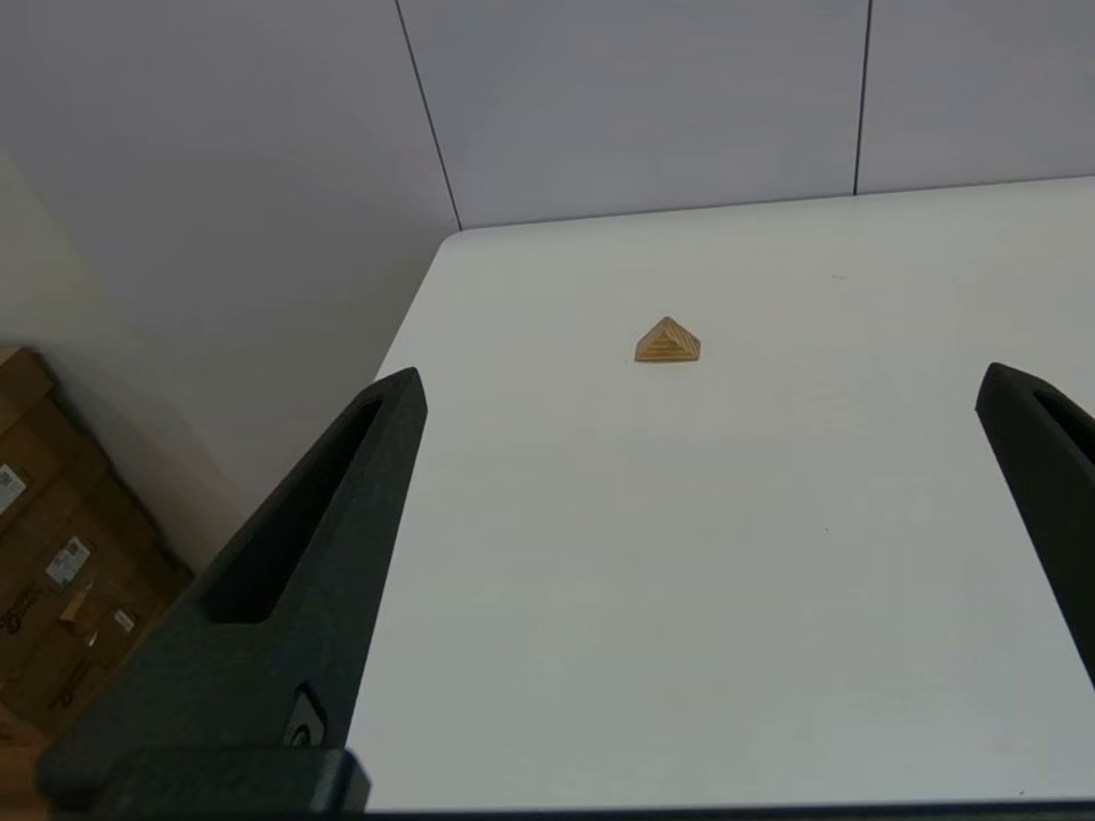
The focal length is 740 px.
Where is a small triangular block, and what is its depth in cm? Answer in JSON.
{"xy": [667, 342], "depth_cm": 53.8}
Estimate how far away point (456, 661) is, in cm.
36.6
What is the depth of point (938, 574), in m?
0.38
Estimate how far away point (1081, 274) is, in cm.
58.7
